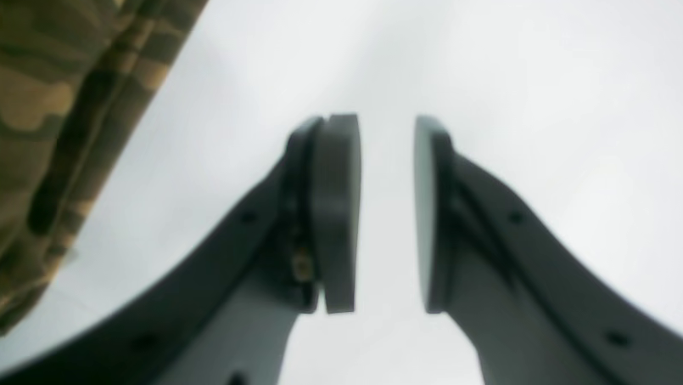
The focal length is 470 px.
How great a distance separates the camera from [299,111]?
241 mm

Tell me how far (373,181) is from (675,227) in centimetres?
19.7

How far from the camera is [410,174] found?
9.71 inches

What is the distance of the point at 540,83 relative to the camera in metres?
0.274

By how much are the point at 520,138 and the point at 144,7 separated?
0.210m

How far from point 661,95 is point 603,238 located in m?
0.115

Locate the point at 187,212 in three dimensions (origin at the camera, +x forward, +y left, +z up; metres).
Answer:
(0.223, 0.070, -0.009)

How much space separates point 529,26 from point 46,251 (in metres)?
0.283

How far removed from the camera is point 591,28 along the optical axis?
0.953 ft

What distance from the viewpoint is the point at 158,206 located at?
22.1 centimetres

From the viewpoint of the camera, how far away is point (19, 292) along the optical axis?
0.650ft

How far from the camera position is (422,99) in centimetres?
25.6

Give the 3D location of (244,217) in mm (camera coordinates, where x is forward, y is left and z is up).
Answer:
(87, 17, -4)

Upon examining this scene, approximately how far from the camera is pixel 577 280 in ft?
0.213

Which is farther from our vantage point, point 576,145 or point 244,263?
point 576,145

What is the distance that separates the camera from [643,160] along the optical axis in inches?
10.98

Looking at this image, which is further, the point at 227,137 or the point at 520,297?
the point at 227,137

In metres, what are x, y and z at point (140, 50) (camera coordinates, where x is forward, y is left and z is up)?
(0.225, 0.094, 0.067)

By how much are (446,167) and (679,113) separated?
292 millimetres

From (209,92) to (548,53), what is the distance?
204mm

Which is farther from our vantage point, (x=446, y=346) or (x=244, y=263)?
(x=446, y=346)
